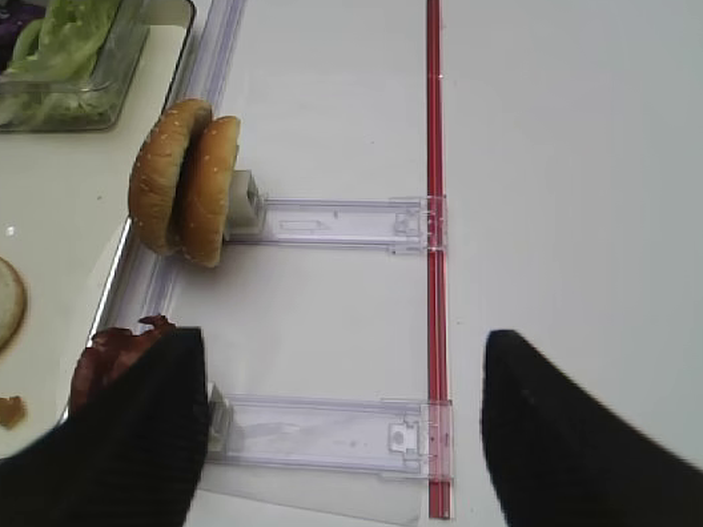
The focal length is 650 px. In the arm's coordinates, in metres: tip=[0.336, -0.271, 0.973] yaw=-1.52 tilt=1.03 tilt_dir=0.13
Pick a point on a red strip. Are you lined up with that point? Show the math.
Red strip: pixel (438, 373)
Spot straight below the gripper: below the picture
Error right in the picture ~ 0.023 m
Error up in the picture ~ 0.090 m
Picture right, in the arm's axes = (cos(yaw), sin(yaw)) = (cos(-1.52), sin(-1.52)) = (0.051, -0.999)
Picture up, in the arm's axes = (-sin(yaw), cos(yaw)) = (0.999, 0.051)
Move = error right * picture right + error up * picture up = 0.023 * (0.051, -0.999) + 0.090 * (0.999, 0.051) = (0.091, -0.018) m
New position = tip + move = (0.336, -0.271) + (0.091, -0.018) = (0.427, -0.289) m
Length of the move = sqrt(0.091**2 + (-0.018)**2) = 0.093 m
Lined up (within 0.02 m)? 0.093 >= 0.02, so no
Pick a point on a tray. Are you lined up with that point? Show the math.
Tray: pixel (39, 200)
Spot straight below the gripper: below the picture
Error right in the picture ~ -0.230 m
Error up in the picture ~ 0.214 m
Picture right, in the arm's axes = (cos(yaw), sin(yaw)) = (cos(-1.52), sin(-1.52)) = (0.051, -0.999)
Picture up, in the arm's axes = (-sin(yaw), cos(yaw)) = (0.999, 0.051)
Move = error right * picture right + error up * picture up = -0.230 * (0.051, -0.999) + 0.214 * (0.999, 0.051) = (0.202, 0.241) m
New position = tip + move = (0.336, -0.271) + (0.202, 0.241) = (0.538, -0.030) m
Length of the move = sqrt(0.202**2 + 0.241**2) = 0.314 m
Lined up (within 0.02 m)? 0.314 >= 0.02, so no
